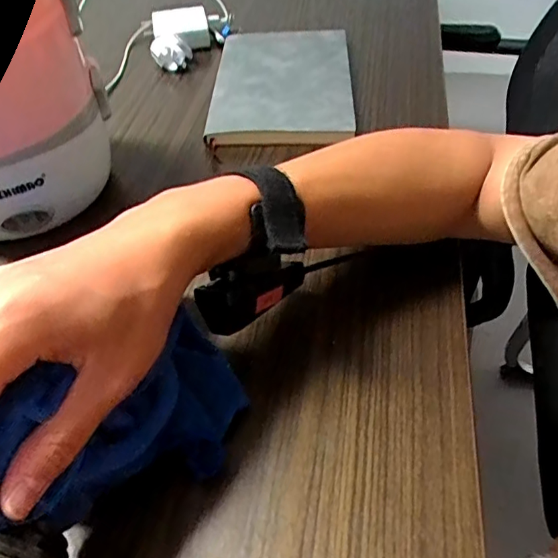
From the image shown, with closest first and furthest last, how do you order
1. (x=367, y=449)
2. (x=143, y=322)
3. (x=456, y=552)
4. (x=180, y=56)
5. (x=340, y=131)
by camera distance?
(x=143, y=322) → (x=456, y=552) → (x=367, y=449) → (x=340, y=131) → (x=180, y=56)

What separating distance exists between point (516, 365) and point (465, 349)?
92.9 centimetres

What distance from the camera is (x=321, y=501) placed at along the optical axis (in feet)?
0.902

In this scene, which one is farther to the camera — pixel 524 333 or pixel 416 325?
pixel 524 333

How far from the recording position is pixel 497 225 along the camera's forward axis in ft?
1.096

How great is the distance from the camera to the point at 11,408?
201 millimetres

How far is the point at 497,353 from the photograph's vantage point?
116.8 cm

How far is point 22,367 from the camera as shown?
19.4cm

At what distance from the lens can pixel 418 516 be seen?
268 millimetres

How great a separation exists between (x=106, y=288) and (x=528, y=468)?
1313 millimetres

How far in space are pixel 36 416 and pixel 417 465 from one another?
200mm

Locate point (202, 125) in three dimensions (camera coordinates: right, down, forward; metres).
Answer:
(-0.075, -0.152, 0.501)

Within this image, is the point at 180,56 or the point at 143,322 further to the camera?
the point at 180,56

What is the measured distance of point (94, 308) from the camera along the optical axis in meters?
0.209

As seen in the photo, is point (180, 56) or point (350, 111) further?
point (180, 56)

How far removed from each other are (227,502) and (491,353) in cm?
104.3

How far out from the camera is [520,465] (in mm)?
1241

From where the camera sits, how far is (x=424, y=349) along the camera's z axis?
0.339m

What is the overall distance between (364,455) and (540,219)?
16.6 cm

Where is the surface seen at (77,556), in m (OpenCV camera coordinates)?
(-0.104, 0.143, 0.261)

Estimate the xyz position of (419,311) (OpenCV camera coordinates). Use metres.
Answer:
(0.098, 0.023, 0.354)

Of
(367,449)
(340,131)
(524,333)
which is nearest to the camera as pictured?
(367,449)

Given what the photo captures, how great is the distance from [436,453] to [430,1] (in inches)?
23.93
